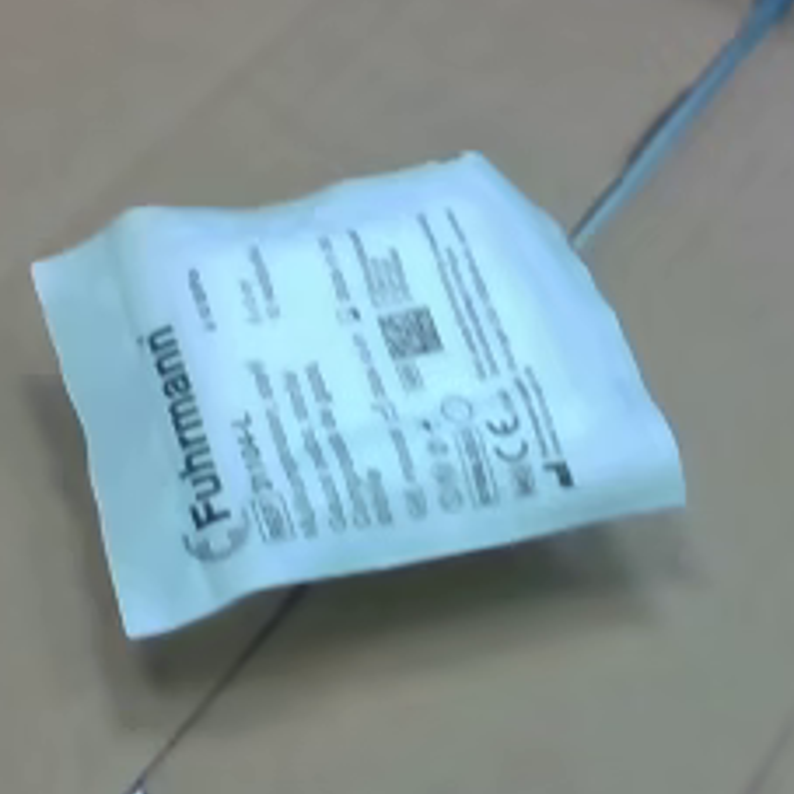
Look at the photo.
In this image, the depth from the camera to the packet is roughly 32.2 cm.
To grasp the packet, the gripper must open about 8.4 cm.
